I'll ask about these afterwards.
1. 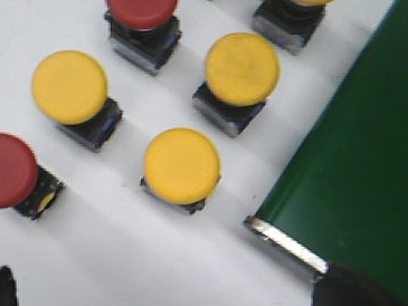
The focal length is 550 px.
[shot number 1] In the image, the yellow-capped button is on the left.
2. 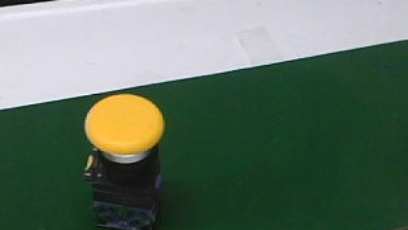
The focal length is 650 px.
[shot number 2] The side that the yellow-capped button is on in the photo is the left.
